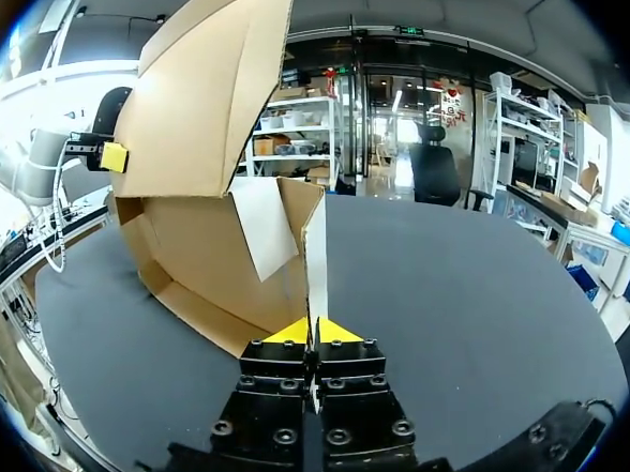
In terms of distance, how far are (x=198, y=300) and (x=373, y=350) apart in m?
0.213

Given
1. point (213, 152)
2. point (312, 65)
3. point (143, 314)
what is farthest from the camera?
point (312, 65)

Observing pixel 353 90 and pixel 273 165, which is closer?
pixel 353 90

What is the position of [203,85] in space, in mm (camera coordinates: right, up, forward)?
(-61, 82, 91)

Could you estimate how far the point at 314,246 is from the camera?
4.15 inches

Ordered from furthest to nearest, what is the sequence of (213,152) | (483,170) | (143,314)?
1. (483,170)
2. (143,314)
3. (213,152)

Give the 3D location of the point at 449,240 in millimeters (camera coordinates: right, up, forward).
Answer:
(237, -7, 348)

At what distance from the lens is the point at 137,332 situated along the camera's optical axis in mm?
167

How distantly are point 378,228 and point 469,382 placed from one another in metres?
0.313

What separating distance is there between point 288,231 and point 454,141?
3.283 metres

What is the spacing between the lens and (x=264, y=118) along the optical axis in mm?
2663

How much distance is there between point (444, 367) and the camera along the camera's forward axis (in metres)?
0.137

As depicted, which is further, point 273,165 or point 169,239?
point 273,165

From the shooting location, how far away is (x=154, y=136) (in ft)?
0.375

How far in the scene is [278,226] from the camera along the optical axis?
11.9cm

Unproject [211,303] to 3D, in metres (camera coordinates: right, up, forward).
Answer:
(-0.112, -0.072, 0.218)

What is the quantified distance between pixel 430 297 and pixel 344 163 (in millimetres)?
2671

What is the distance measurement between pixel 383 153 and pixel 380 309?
4652 millimetres

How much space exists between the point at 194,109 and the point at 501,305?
13.15 inches

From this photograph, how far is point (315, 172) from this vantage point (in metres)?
2.772

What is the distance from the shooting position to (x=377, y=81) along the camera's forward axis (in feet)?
11.777

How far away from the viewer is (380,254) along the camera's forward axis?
0.314 metres

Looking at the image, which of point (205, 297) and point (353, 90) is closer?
point (205, 297)
